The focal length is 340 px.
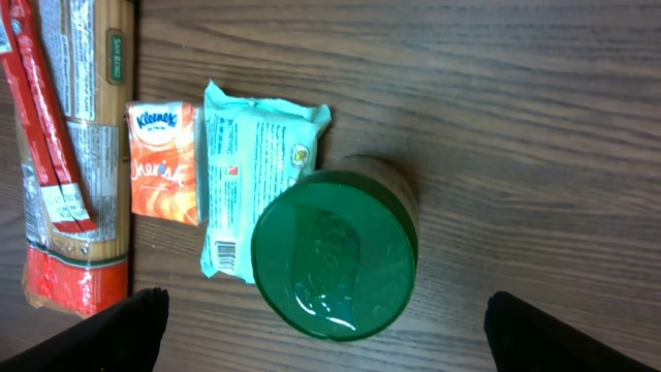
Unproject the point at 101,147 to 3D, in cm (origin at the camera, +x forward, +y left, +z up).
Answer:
(21.7, 14.8, 2.4)

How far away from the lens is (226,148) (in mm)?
192

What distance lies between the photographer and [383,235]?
0.396 feet

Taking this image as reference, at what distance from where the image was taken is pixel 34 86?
20.0 centimetres

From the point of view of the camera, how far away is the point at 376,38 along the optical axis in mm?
186

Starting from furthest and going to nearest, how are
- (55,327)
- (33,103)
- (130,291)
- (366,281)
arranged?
(55,327) → (130,291) → (33,103) → (366,281)

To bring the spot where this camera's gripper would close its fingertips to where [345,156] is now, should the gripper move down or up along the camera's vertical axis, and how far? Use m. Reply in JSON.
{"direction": "up", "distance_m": 0.052}

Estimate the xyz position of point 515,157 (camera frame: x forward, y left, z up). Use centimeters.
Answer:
(18.0, -10.2, 1.5)

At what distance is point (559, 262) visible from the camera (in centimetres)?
18.4

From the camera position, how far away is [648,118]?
16.2 cm

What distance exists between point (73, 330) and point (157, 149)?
0.503 ft

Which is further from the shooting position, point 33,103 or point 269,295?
point 33,103

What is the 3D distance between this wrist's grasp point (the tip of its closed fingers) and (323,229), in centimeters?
3.6

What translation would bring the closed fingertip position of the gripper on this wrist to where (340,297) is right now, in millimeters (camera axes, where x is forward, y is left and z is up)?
(35, -5, -9)

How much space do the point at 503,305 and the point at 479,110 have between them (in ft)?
0.405

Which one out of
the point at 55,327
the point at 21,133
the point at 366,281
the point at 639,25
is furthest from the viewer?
the point at 55,327

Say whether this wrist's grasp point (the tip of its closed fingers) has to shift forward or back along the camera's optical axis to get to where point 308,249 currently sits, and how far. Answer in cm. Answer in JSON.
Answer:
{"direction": "forward", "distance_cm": 3.4}

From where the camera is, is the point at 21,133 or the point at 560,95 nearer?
the point at 560,95

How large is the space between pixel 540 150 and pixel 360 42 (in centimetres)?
11.3

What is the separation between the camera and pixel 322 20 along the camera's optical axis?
19.1cm

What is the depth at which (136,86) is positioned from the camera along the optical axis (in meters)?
0.231

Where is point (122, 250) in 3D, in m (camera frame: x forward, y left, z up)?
(0.247, 0.152, -0.049)

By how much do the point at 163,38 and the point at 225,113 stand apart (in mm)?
81

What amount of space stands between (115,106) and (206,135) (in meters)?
0.069

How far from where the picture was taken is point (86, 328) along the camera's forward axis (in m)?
0.069

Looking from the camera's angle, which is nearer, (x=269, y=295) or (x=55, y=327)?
(x=269, y=295)

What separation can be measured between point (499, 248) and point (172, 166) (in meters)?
0.198
